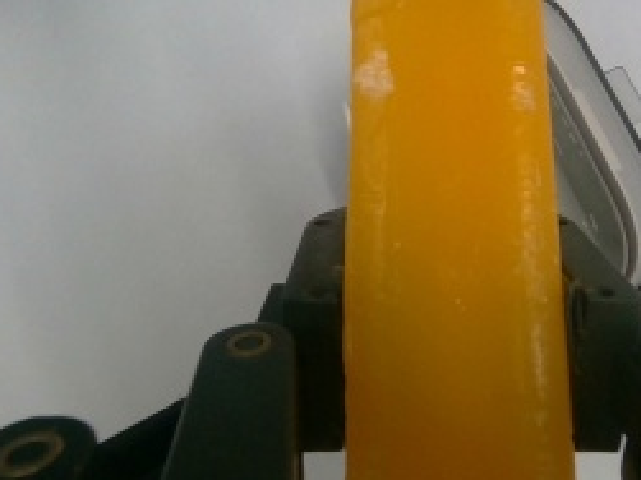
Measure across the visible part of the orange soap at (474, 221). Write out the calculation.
Real size ≈ 2.9 cm
Edge pixels: (347, 224), (554, 220)
Size in the image = √((554 - 347)² + (224 - 220)²) = 207 px
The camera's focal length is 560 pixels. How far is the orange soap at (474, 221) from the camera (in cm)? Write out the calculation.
Depth = focal length · real size / size in the image = 560 · 2.9 / 207 = 7.8 cm
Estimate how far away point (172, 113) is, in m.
0.24
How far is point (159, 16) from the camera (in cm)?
25.2
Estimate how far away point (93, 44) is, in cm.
24.7
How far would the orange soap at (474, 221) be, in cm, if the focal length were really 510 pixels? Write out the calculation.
Depth = focal length · real size / size in the image = 510 · 2.9 / 207 = 7.1 cm
